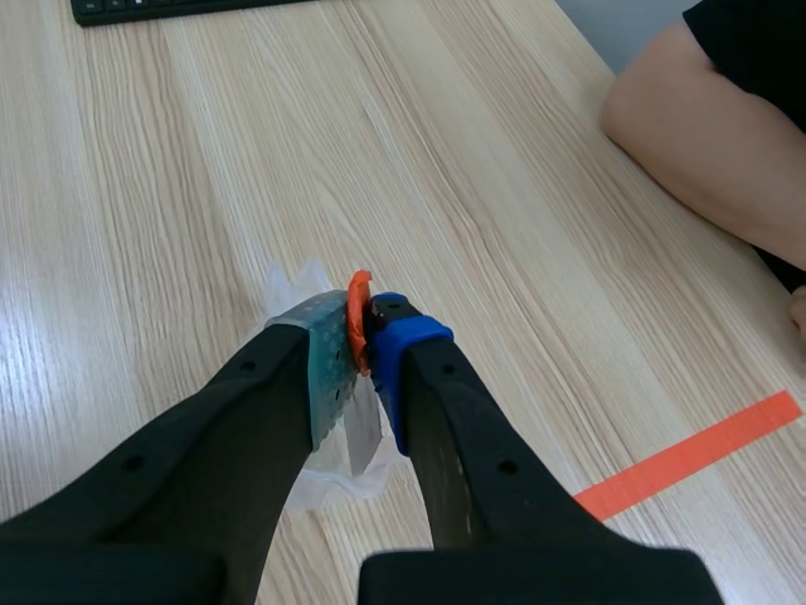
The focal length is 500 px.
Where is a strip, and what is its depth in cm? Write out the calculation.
Location: (636, 484)
Opposite edges: (682, 442), (697, 472)
Span in pixels = √((697 - 682)² + (472 - 442)²) = 34 px
Actual span ≈ 2.1 cm
Distance = focal length · actual span / span in pixels = 500 · 2.1 / 34 = 30.9 cm
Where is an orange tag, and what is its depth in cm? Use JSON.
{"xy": [359, 286], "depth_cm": 12.6}
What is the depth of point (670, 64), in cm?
37.0
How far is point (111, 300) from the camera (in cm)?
32.5
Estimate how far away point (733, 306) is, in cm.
37.8
